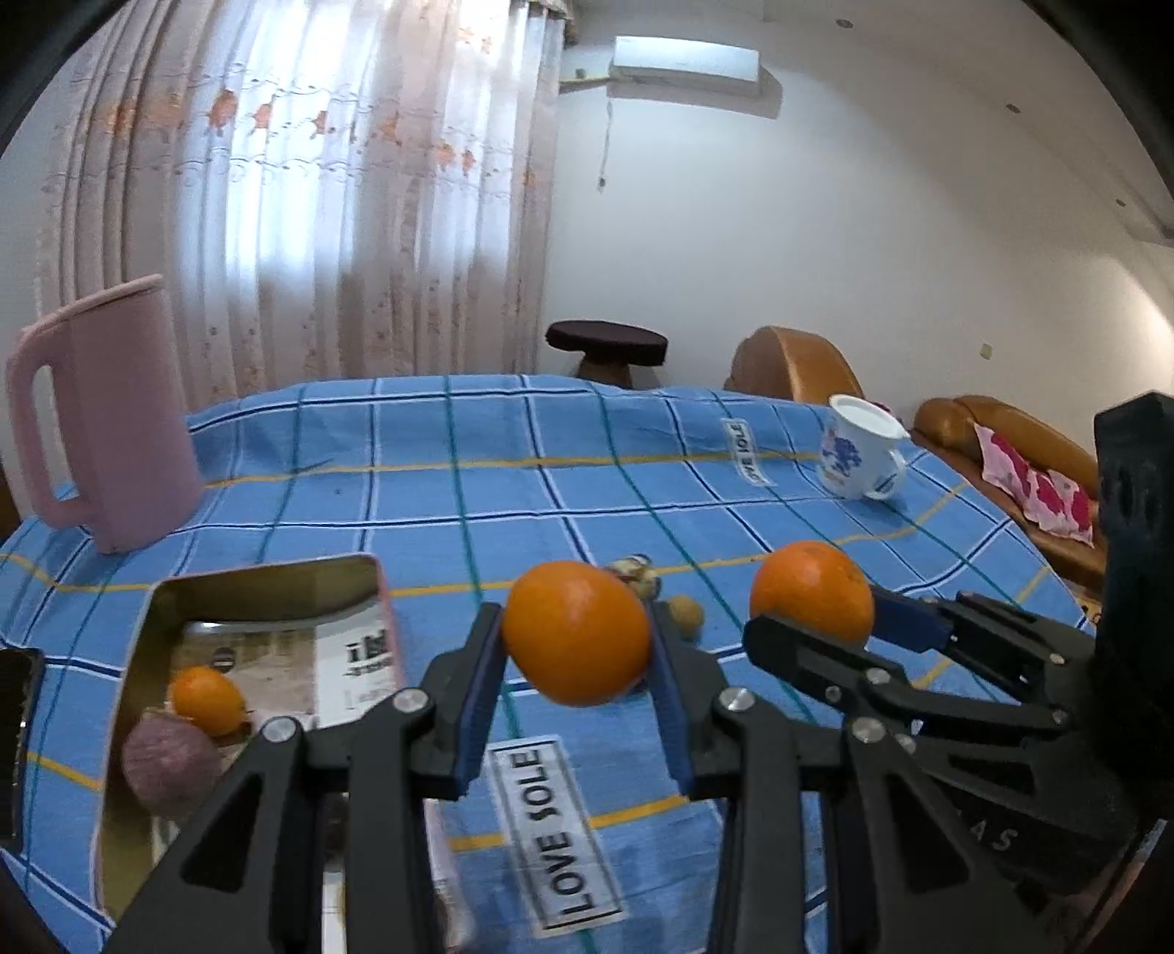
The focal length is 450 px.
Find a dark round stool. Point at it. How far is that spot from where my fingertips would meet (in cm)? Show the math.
Where the fingertips would meet: pixel (573, 618), depth ≈ 13.1 cm
Dark round stool: pixel (606, 346), depth ≈ 201.2 cm
Ahead = object depth - fingertip depth = 201.2 - 13.1 = 188.1 cm
Right of the fingertips ≈ 15.3 cm
Down from the fingertips ≈ -76.1 cm
Total distance = sqrt(ahead^2 + right^2 + down^2) = sqrt(188.1^2 + 15.3^2 + (-76.1)^2) = 203.5 cm
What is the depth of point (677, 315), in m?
2.374
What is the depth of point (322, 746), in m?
0.066
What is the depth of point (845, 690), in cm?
9.5
